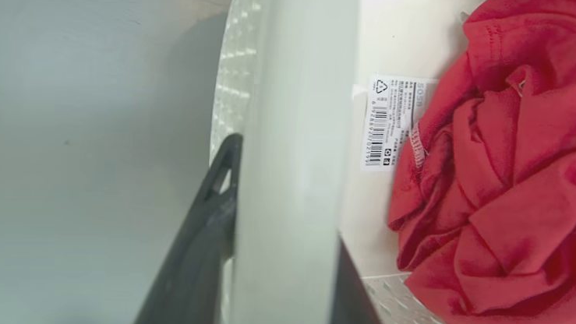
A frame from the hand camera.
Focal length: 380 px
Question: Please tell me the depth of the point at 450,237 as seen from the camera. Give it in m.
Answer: 0.212 meters

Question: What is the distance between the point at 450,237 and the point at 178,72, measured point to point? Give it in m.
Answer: 0.163 meters

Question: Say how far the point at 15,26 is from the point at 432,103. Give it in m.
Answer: 0.211 meters

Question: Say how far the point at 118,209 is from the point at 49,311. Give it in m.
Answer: 0.062 meters

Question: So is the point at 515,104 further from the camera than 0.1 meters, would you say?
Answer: yes

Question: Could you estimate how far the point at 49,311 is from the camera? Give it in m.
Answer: 0.192 meters

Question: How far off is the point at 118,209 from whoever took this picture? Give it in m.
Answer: 0.189 meters

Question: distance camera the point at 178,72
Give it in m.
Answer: 0.179 meters

